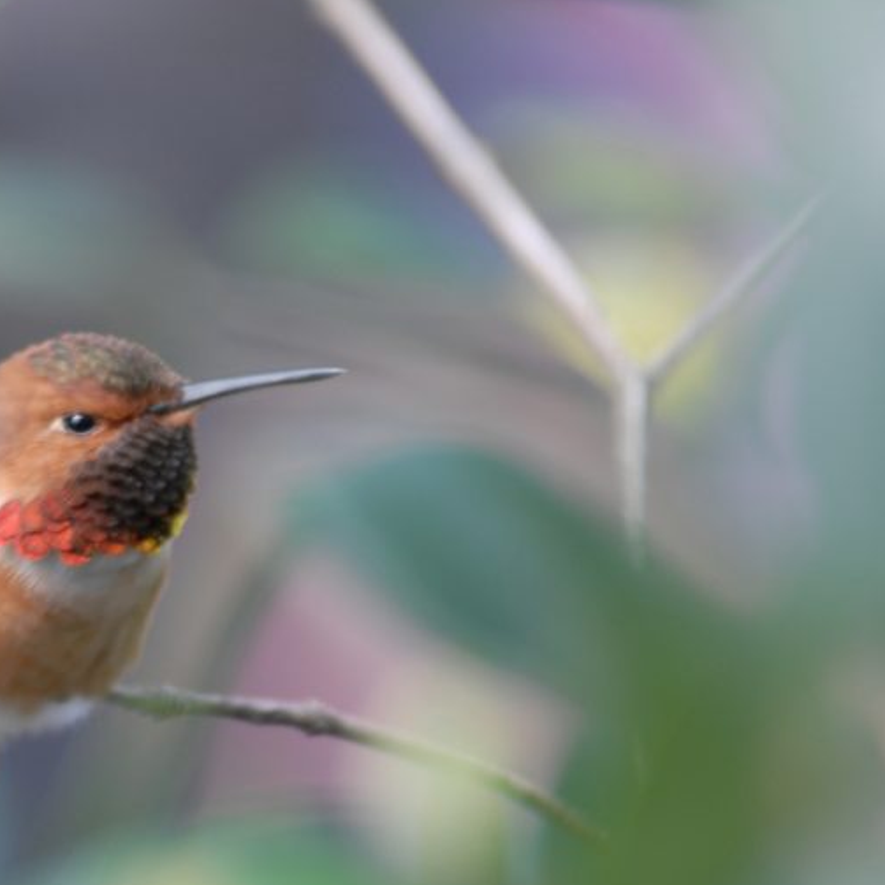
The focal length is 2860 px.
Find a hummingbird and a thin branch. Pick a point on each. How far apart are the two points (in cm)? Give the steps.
Hummingbird: pixel (48, 537), depth ≈ 24.2 cm
Thin branch: pixel (356, 736), depth ≈ 24.3 cm
Difference in the image plane ≈ 3.1 cm
Depth difference = 24.3 - 24.2 = 0.1 cm
Total distance = √(difference in the image plane² + depth difference²) = √(3.1² + 0.1²) = 3.1 cm
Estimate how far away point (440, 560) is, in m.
0.34
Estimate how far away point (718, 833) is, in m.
0.17
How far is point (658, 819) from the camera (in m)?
0.17
